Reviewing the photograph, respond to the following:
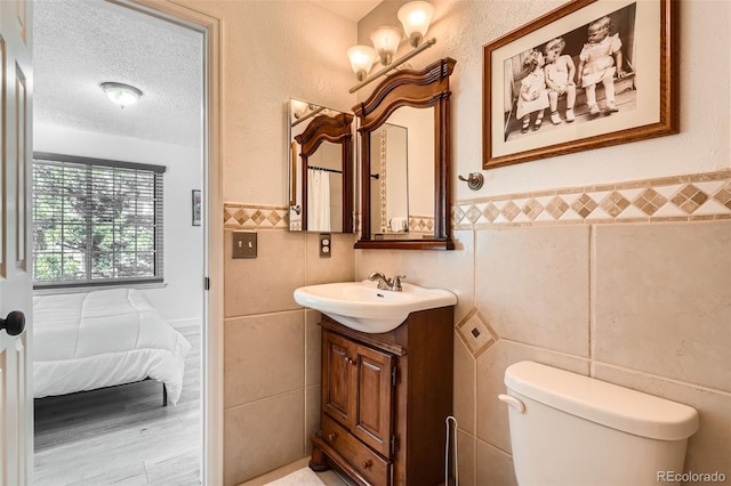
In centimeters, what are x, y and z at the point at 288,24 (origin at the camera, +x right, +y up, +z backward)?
(-39, 111, -181)

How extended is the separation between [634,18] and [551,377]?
1.08 metres

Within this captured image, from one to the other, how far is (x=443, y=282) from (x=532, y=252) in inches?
16.5

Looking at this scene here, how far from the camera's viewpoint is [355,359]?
1.53 metres

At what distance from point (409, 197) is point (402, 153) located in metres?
0.23

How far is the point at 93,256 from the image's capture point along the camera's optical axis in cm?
410

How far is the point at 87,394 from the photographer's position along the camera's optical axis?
264cm

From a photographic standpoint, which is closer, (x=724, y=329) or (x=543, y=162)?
(x=724, y=329)

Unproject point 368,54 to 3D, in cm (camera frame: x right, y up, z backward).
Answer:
(1, 99, -186)

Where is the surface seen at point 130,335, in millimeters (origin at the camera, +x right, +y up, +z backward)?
(-1600, -634, -2426)

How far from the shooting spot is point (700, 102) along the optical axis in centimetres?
92

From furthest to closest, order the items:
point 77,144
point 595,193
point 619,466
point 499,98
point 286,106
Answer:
point 77,144 → point 286,106 → point 499,98 → point 595,193 → point 619,466

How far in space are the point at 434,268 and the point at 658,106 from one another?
93cm

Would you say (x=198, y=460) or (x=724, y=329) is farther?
(x=198, y=460)

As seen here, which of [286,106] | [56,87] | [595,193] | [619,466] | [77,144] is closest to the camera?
[619,466]

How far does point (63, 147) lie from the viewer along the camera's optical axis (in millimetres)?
3938

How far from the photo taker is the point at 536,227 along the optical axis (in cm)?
124

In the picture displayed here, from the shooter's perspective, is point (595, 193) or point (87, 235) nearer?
point (595, 193)

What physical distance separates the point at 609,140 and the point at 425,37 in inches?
39.3

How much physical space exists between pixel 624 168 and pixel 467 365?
0.89 meters

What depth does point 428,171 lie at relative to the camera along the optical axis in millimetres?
1609

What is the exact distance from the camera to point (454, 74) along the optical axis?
1.52m

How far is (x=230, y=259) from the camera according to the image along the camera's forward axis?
5.34 feet
